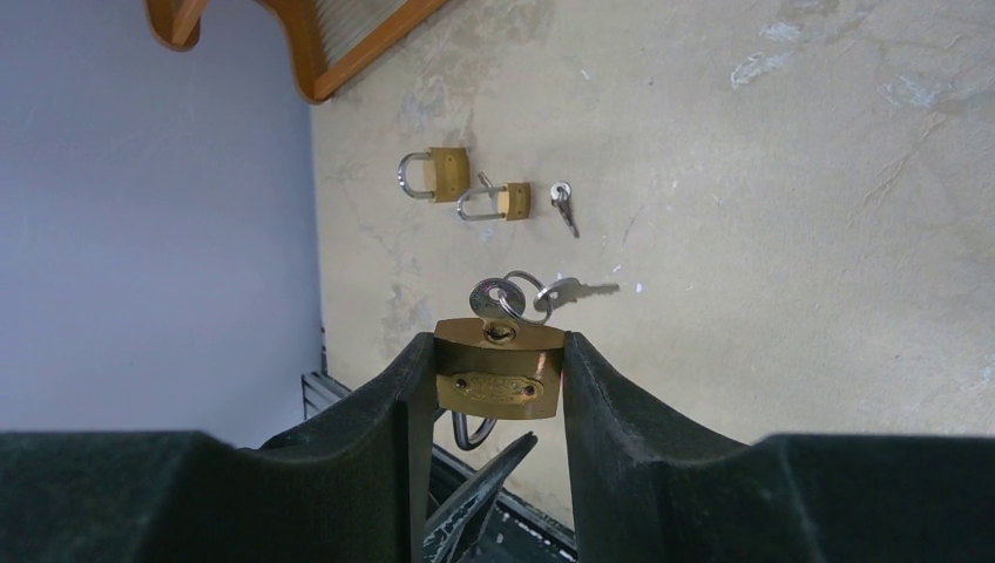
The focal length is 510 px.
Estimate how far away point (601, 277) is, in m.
0.383
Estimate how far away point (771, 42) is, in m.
0.279
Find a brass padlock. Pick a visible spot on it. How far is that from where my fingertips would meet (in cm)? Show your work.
Where the fingertips would meet: at (501, 341), depth ≈ 15.0 cm
Brass padlock: at (499, 357), depth ≈ 14.7 cm
Ahead = object depth - fingertip depth = 14.7 - 15.0 = -0.3 cm
Right of the fingertips ≈ -0.1 cm
Down from the fingertips ≈ 0.4 cm
Total distance = √(ahead² + right² + down²) = √((-0.3)² + (-0.1)² + 0.4²) = 0.5 cm
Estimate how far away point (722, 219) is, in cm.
31.4
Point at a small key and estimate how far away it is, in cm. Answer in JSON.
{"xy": [561, 190], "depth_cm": 39.3}
